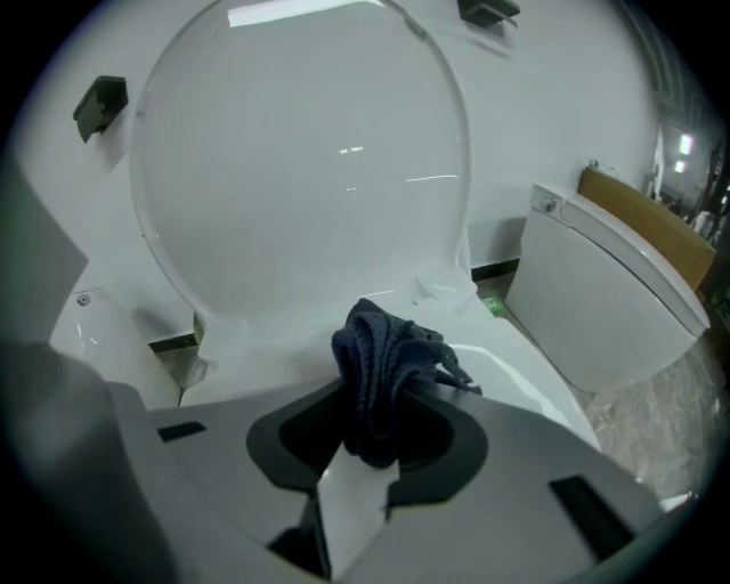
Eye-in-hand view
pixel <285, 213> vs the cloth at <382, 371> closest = cloth at <382, 371>
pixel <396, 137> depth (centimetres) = 12
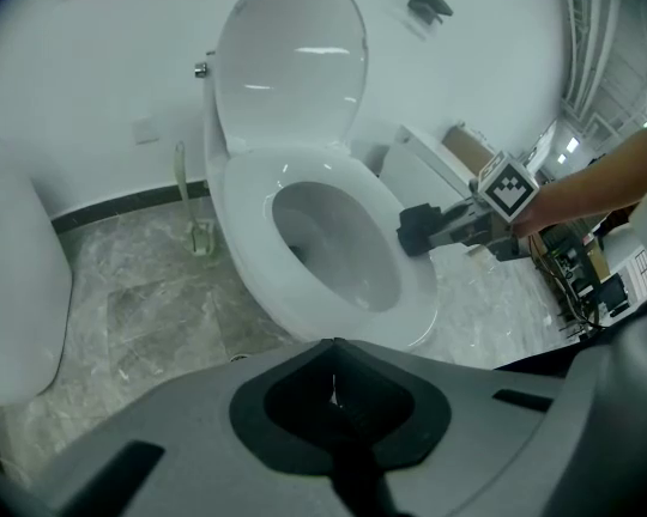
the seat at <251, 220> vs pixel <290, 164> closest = seat at <251, 220>
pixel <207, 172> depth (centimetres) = 33
